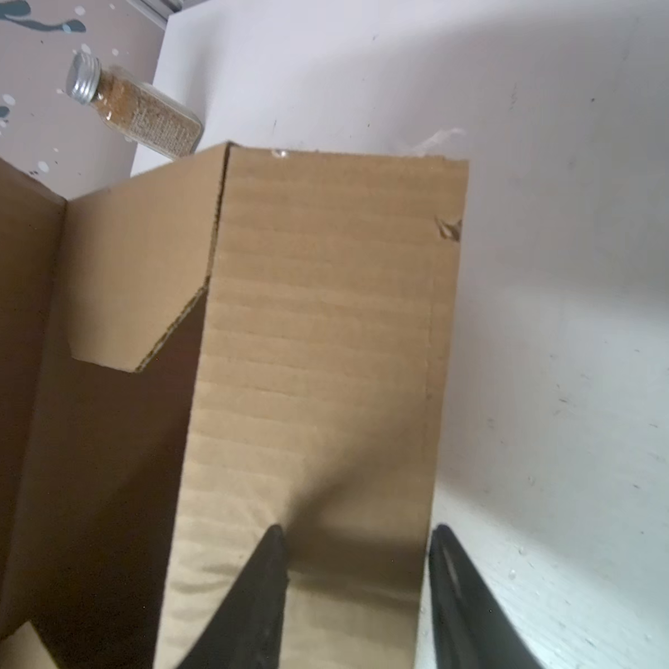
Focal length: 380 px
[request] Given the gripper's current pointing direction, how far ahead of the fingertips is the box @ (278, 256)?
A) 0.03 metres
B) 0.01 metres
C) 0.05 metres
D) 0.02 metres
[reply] A
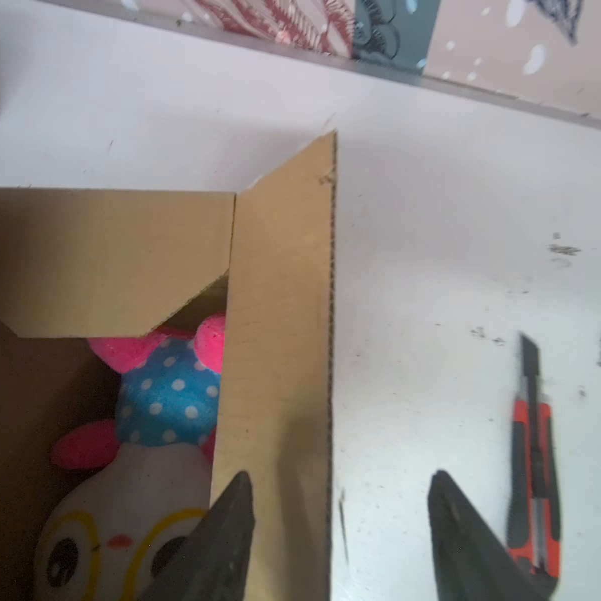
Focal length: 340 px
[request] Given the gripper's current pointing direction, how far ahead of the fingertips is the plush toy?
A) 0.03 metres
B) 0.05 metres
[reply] B
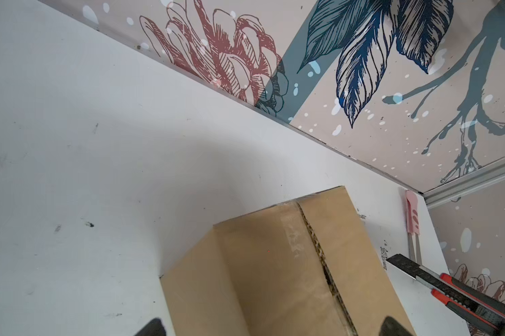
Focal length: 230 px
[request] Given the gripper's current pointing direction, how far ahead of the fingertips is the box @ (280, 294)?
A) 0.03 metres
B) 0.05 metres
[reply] A
